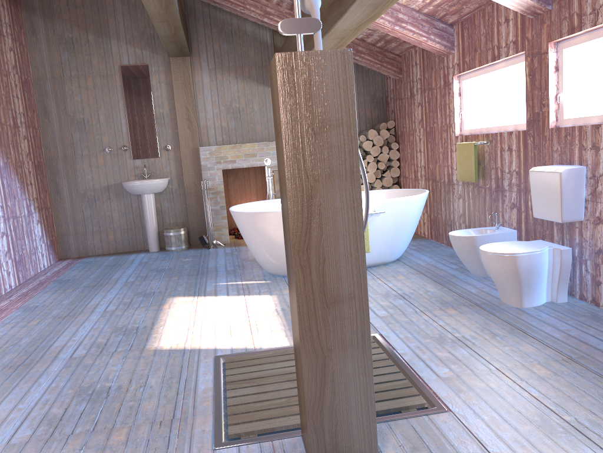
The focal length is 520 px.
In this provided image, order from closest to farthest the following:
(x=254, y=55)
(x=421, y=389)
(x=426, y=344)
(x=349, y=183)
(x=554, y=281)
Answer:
(x=349, y=183), (x=421, y=389), (x=426, y=344), (x=554, y=281), (x=254, y=55)

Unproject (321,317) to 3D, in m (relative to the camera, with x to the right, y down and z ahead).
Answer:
(0.07, 0.32, 1.83)

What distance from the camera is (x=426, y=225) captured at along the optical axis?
6245 mm

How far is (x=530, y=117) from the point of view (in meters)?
3.91

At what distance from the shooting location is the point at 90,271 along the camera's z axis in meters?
5.92

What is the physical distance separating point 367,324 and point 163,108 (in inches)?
225

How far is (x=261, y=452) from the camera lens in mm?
2061

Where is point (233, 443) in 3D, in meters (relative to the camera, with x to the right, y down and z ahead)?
(-0.28, 0.88, 2.13)

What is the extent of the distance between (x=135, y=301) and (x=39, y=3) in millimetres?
4338

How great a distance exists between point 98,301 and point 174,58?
3.53 m

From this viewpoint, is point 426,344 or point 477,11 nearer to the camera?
point 426,344

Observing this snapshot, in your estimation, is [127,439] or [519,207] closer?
[127,439]

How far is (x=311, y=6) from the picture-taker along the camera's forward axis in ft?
6.48

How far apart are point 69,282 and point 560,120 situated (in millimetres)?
4758

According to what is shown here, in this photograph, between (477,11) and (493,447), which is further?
(477,11)

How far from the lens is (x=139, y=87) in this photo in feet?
22.1

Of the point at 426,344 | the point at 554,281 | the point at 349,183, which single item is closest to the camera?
the point at 349,183

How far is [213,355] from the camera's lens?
310 cm

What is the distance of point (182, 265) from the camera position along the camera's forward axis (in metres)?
5.79

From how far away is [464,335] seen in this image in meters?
3.08

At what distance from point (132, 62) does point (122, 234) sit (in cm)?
224

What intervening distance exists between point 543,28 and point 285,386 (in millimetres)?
2993

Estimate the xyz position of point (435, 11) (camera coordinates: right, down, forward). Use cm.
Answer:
(124, -198, 482)
